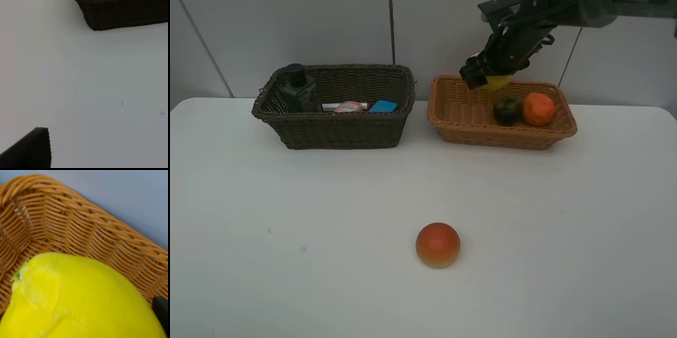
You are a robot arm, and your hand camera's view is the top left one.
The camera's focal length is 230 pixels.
Q1. Is the gap between the fingertips and the dark basket at pixel column 138, row 10 smaller than 30 in?
A1. yes

